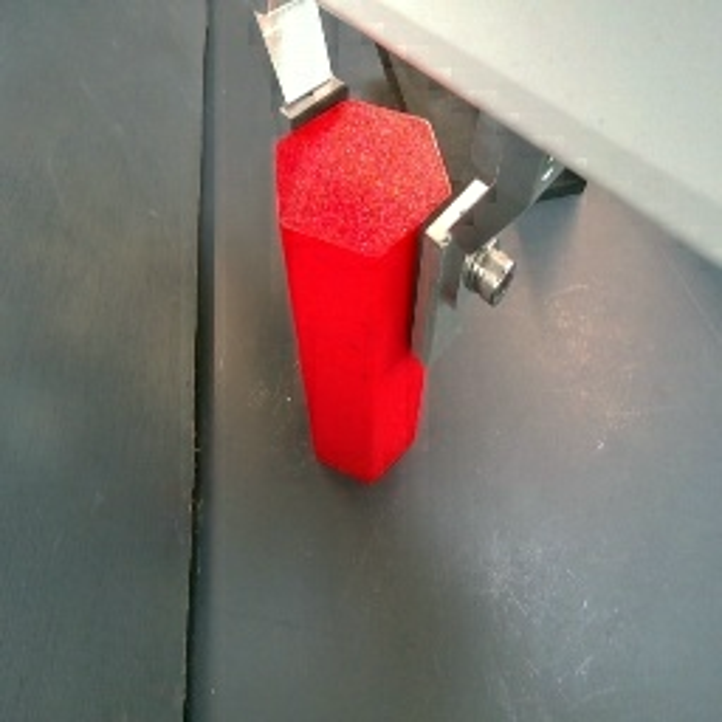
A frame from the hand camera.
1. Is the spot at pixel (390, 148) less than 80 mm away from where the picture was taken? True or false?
false
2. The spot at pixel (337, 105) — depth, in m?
~0.131 m
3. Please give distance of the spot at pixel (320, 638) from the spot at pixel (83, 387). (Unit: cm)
~11.2 cm
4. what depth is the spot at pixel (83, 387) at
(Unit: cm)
~16.3 cm
